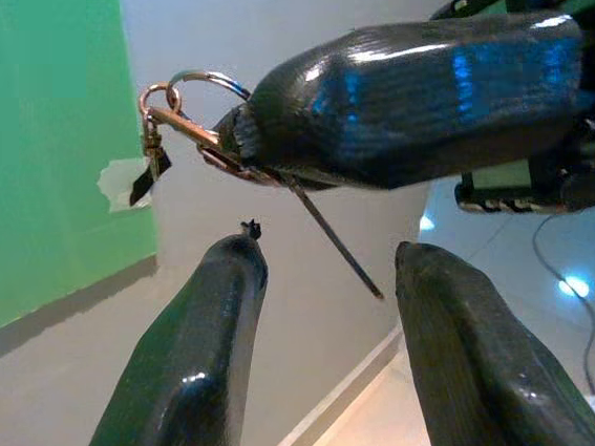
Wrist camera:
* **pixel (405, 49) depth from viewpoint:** 6.6 cm.
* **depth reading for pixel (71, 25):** 27.9 cm.
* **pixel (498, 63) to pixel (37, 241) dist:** 33.8 cm.
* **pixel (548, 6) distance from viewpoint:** 10.3 cm.
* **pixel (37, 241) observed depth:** 31.6 cm.
